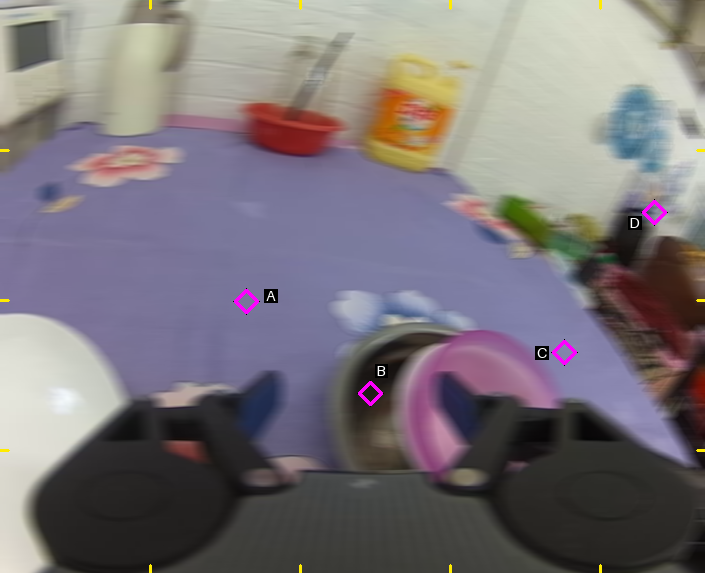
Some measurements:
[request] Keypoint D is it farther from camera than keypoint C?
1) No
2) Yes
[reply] 2)
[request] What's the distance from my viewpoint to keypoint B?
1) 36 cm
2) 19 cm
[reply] 2)
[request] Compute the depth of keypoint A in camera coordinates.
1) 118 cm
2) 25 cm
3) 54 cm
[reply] 2)
